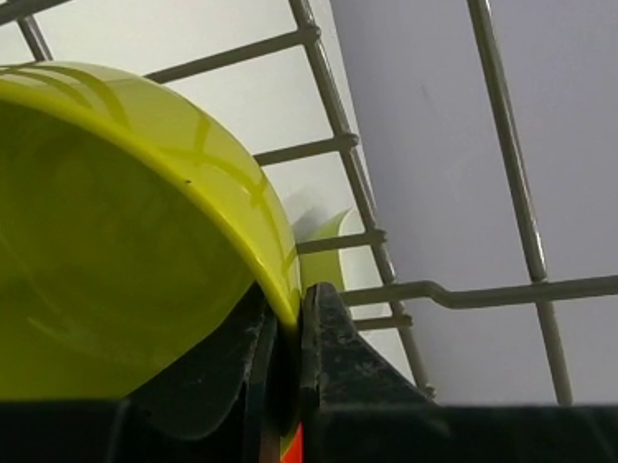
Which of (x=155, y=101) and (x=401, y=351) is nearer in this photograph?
(x=155, y=101)

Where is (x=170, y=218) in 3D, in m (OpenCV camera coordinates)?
(-0.034, -0.003, 0.160)

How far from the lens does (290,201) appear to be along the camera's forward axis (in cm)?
52.1

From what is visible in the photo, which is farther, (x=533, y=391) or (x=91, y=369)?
(x=533, y=391)

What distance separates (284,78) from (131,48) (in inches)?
8.27

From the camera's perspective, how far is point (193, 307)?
16.6cm

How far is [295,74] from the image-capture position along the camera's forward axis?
0.568 meters

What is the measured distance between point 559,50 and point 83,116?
69.1 centimetres

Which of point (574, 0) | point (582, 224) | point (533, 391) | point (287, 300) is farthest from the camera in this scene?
point (533, 391)

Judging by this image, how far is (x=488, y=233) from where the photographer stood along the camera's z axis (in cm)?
77.3

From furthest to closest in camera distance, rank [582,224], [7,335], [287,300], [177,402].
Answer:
[582,224], [7,335], [287,300], [177,402]

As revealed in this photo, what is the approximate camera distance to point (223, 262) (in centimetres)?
15.9

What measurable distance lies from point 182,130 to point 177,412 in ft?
0.183

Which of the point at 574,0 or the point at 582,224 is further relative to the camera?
the point at 582,224

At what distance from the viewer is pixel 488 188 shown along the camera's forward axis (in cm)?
75.8

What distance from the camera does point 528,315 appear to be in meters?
0.785

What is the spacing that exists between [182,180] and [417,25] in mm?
689

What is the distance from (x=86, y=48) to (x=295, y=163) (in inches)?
9.78

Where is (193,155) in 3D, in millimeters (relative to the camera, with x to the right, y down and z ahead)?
(-19, -13, 109)

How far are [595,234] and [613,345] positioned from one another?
5.48 inches

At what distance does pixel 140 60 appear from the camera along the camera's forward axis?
1.175 ft

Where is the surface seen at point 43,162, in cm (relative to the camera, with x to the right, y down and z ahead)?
(-6.3, -1.6, 15.3)

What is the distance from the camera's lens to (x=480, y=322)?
31.80 inches
